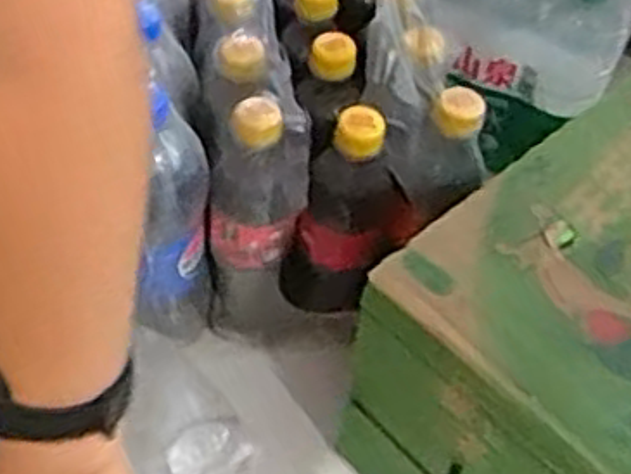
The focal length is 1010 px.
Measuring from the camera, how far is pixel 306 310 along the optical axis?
77.1 centimetres

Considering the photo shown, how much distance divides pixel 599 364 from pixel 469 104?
183 millimetres

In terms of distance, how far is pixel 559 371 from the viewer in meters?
0.579

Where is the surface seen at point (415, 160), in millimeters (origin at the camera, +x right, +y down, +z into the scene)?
(65, -53, 692)

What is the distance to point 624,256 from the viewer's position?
631mm

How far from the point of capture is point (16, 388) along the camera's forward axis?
0.384 metres

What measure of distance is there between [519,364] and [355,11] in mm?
328

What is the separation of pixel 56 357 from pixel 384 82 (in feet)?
1.131

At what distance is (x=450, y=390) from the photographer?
0.603m

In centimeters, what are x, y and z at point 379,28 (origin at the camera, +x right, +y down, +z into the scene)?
(3.9, -13.6, 65.1)

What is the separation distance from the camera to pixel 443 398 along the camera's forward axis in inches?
24.14

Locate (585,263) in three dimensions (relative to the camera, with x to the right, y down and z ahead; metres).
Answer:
(0.155, 0.014, 0.622)

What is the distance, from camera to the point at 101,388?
0.391m

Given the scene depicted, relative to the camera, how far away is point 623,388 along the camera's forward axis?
57.1 centimetres

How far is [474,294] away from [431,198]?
4.63 inches

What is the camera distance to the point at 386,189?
700 millimetres

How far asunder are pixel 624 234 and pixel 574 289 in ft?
0.198
